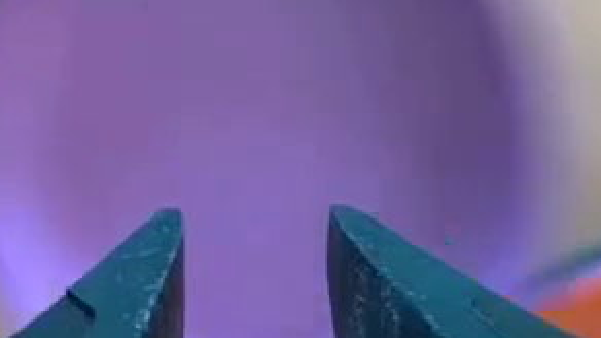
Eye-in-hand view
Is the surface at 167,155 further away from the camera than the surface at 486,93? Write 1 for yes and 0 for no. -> 1
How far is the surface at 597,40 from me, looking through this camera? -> 21.9 cm
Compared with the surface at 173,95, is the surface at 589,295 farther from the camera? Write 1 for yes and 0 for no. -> 0
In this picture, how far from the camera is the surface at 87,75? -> 23.0 cm
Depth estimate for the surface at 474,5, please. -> 18.4 cm
